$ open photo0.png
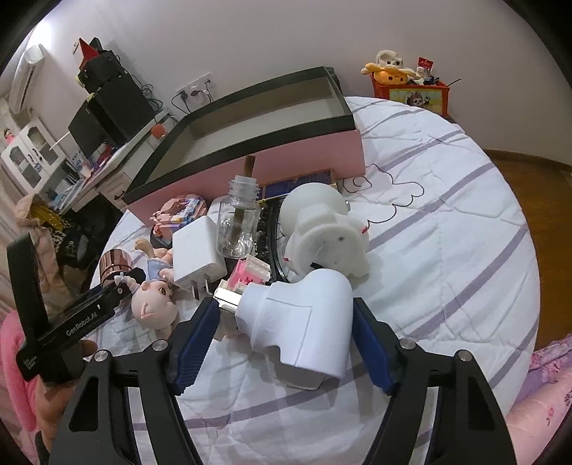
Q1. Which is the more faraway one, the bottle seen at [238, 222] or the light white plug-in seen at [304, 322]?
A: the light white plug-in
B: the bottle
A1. B

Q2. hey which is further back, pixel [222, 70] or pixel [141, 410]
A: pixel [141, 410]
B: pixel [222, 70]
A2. B

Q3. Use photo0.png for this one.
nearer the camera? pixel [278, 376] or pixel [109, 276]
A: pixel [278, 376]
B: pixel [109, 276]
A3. A

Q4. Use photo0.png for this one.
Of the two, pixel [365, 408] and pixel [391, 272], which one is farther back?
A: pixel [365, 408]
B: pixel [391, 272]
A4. B

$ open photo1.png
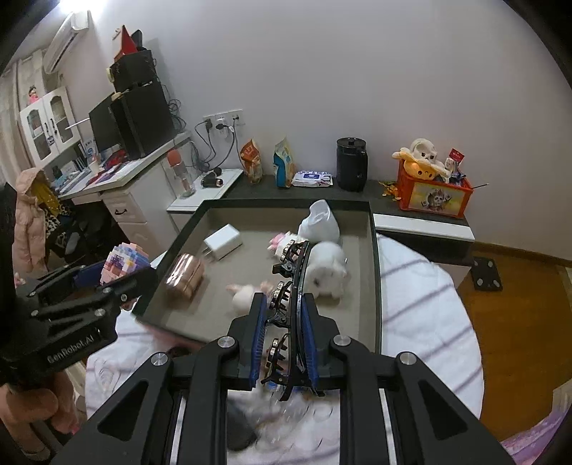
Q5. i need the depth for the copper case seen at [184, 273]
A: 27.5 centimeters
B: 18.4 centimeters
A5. A

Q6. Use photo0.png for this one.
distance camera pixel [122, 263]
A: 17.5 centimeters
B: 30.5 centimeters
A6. A

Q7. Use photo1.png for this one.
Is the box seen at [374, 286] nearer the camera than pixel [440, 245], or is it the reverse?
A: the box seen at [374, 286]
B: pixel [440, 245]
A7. A

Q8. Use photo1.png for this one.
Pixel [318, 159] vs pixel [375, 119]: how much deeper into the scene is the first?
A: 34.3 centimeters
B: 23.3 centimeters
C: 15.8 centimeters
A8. B

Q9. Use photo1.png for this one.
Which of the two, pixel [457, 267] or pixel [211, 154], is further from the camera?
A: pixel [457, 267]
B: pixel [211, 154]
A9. B

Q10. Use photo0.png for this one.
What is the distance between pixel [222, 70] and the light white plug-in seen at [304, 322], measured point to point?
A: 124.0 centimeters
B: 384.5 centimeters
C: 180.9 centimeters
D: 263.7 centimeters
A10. A

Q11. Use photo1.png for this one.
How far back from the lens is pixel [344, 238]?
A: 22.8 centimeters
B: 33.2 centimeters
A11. B

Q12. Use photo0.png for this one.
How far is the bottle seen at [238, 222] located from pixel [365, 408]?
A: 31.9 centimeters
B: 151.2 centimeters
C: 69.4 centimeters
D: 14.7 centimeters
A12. D

